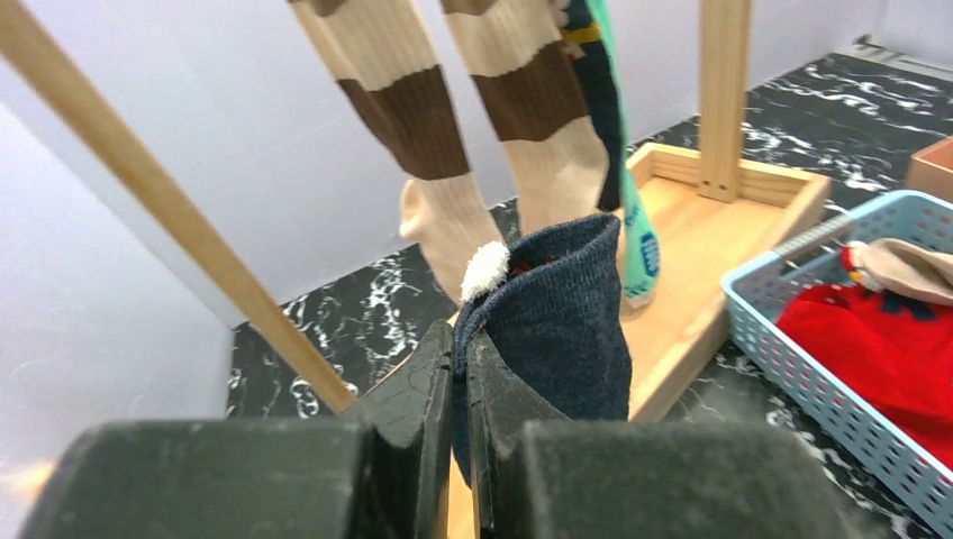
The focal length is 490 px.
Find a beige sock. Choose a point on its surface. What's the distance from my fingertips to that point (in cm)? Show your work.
Where the fingertips would meet: pixel (459, 332), depth ≈ 14.9 cm
Beige sock: pixel (505, 30), depth ≈ 29.3 cm
Ahead = object depth - fingertip depth = 29.3 - 14.9 = 14.4 cm
Right of the fingertips ≈ 2.5 cm
Down from the fingertips ≈ -16.5 cm
Distance = √(ahead² + right² + down²) = √(14.4² + 2.5² + (-16.5)²) = 22.0 cm
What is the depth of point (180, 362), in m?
0.65
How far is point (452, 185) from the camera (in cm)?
29.6
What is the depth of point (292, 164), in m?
0.69
